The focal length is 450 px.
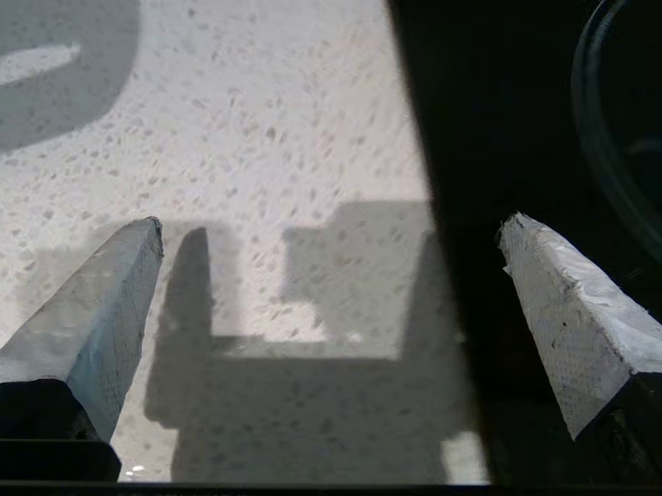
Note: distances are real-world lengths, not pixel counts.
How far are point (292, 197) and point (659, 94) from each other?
6.29 inches

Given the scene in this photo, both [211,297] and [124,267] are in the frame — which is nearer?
[124,267]

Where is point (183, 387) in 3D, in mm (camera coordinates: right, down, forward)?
(-51, 48, 150)

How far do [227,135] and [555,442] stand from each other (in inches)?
6.50

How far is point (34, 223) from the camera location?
6.60 inches

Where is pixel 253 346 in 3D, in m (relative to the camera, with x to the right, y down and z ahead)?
(-0.028, 0.035, 0.157)

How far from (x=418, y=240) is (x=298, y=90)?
8.4 cm

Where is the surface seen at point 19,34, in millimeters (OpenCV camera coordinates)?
(-146, -101, 199)

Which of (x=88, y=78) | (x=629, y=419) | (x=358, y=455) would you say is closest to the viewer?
(x=629, y=419)

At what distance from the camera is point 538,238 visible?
11.8 centimetres

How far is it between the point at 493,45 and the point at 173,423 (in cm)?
20.4

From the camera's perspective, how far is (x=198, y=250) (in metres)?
0.17

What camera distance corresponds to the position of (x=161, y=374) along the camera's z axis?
0.494 ft

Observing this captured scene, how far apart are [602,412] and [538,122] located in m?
0.14

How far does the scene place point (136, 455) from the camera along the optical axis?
140 millimetres

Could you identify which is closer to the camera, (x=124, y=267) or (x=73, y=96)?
(x=124, y=267)

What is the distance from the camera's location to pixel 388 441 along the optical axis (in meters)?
0.15

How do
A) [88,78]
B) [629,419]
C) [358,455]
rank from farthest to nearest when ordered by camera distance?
[88,78] > [358,455] > [629,419]

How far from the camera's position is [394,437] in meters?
0.15

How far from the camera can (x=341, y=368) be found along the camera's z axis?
15.7cm

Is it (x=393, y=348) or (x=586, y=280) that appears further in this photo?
(x=393, y=348)

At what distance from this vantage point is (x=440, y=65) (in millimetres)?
203

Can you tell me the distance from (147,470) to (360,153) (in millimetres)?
140
